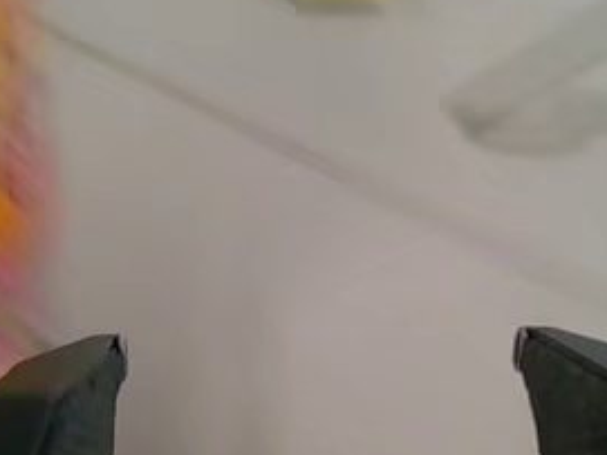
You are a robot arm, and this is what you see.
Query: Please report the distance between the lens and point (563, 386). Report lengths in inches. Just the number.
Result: 3.6
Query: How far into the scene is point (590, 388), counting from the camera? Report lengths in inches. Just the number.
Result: 3.3
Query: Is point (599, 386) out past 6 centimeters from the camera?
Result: yes
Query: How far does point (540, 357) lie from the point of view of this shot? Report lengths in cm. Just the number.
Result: 9.7
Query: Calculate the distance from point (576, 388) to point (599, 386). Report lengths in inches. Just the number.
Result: 0.2
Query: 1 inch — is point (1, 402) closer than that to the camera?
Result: no
